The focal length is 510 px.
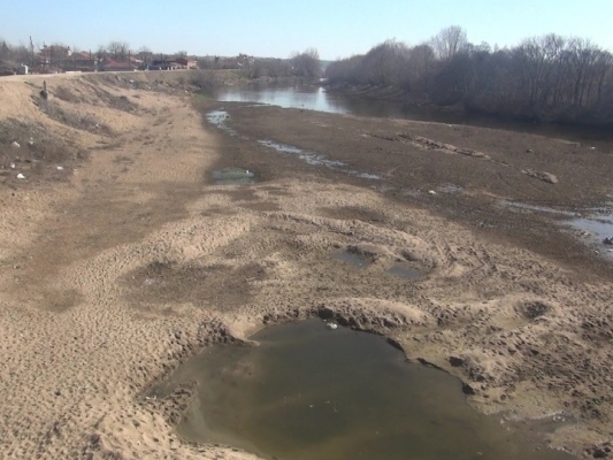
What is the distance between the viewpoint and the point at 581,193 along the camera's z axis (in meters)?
27.2

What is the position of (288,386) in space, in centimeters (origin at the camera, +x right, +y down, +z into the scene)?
(-40, 333, 1077)

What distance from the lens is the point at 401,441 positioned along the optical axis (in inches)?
372

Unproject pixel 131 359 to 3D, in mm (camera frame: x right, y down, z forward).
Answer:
(-3826, 2829, 10976)

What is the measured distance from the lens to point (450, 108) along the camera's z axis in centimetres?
7801

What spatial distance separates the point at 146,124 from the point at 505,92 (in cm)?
5222

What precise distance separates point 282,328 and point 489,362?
4946 mm

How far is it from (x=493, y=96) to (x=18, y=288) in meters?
73.0

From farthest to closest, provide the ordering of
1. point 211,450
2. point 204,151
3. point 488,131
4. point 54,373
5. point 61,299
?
point 488,131 > point 204,151 > point 61,299 > point 54,373 > point 211,450

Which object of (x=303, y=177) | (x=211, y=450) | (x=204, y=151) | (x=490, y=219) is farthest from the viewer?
(x=204, y=151)

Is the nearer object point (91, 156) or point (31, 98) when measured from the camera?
point (91, 156)

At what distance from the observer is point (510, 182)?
29007 mm

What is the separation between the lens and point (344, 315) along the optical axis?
13431 mm

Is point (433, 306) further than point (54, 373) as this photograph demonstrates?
Yes

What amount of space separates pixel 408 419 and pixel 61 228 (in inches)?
562

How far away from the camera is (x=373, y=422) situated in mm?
9894

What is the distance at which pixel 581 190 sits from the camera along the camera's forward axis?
27.9 metres

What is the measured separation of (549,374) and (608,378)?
120 centimetres

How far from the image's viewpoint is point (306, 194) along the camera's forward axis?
24.3m

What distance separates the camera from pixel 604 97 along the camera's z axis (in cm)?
6095

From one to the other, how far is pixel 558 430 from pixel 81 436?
339 inches

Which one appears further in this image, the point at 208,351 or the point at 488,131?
the point at 488,131

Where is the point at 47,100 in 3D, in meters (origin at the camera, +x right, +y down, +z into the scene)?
(-19.74, -9.87, 38.10)
